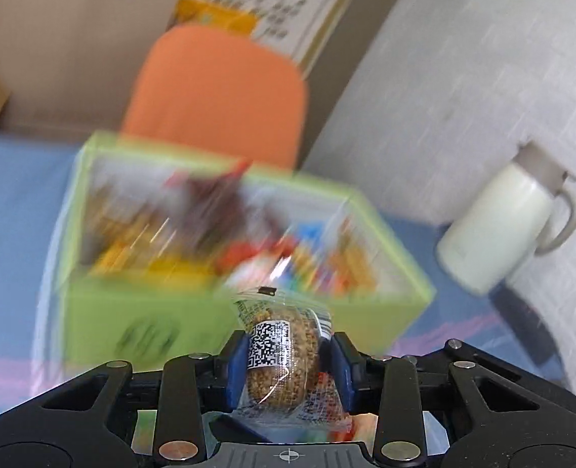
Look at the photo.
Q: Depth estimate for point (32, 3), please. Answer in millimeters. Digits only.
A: 493
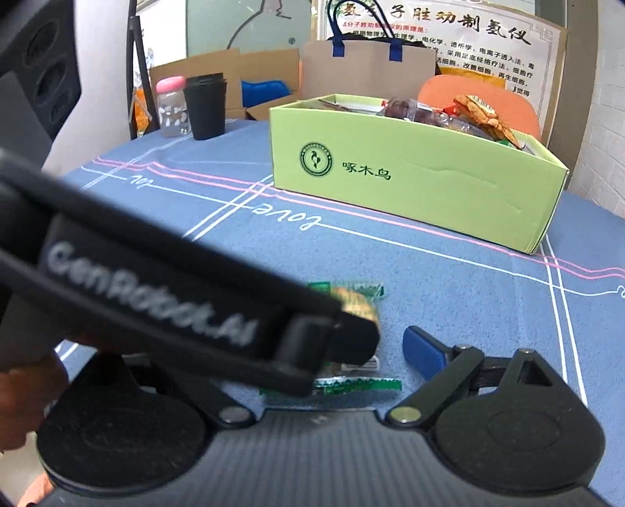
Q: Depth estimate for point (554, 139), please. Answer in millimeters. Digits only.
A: 752
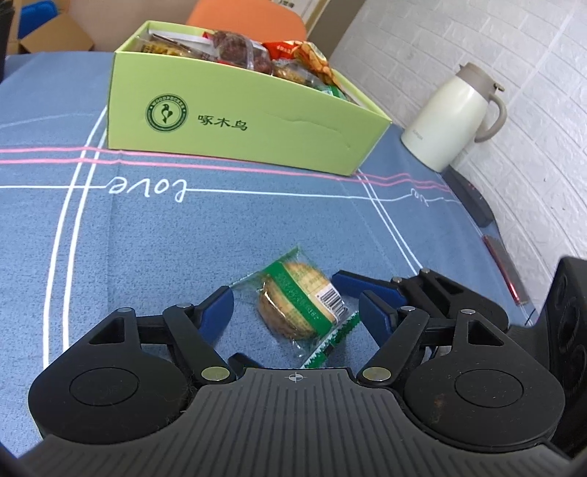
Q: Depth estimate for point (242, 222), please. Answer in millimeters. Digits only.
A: 210
